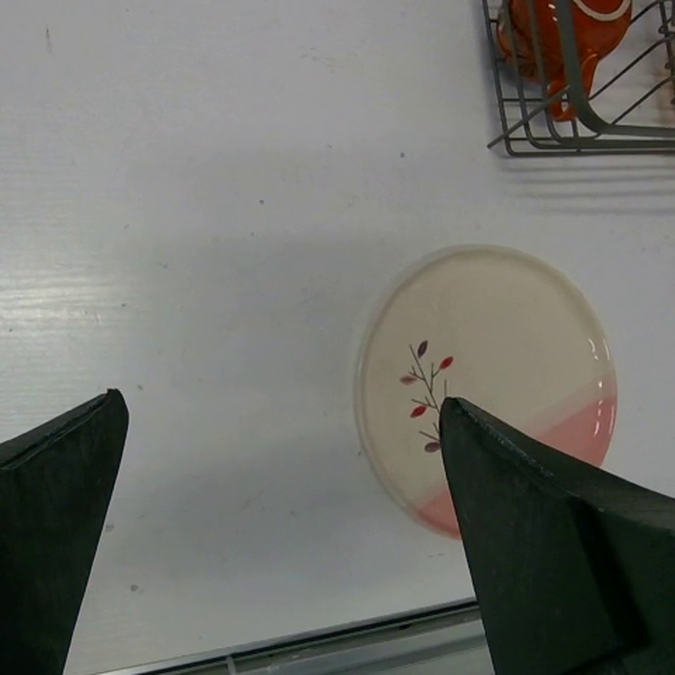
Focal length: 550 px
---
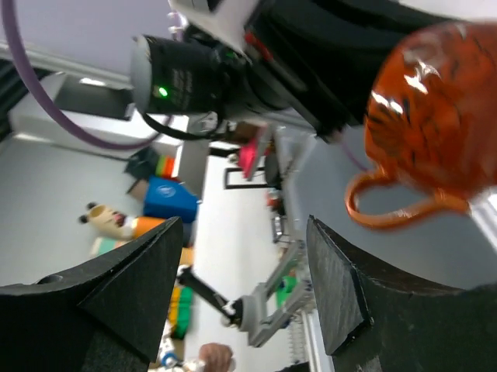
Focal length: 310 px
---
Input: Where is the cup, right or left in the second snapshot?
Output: right
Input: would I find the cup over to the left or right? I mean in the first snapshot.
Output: right
